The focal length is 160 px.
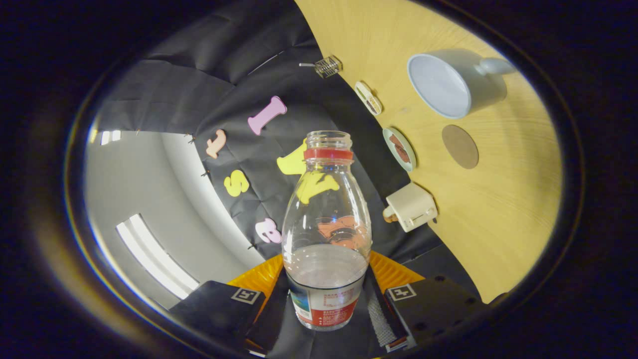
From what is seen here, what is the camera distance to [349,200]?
3.57 inches

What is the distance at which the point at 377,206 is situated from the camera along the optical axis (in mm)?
856

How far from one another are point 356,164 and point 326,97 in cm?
44.4

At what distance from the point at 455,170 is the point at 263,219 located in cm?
122.7

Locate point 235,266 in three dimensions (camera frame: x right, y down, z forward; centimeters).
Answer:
(-94.9, 99.1, 137.3)

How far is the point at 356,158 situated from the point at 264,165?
590 mm

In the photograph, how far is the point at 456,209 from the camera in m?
0.333

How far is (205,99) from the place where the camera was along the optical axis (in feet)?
2.849

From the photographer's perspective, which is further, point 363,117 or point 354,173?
point 354,173

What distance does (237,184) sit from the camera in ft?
3.770

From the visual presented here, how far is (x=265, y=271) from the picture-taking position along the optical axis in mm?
95

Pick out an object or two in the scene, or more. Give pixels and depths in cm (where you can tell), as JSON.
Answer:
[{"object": "cup", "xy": [451, 82]}, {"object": "bottle", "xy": [326, 234], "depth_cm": 8.6}]

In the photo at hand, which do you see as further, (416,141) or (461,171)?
(416,141)

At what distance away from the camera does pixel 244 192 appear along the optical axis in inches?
45.44

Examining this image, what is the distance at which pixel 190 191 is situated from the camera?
139.5cm

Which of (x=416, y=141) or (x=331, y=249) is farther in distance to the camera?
(x=416, y=141)

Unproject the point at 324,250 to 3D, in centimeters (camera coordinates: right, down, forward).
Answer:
(0.0, 4.1, 8.5)

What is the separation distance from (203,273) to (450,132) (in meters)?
1.877
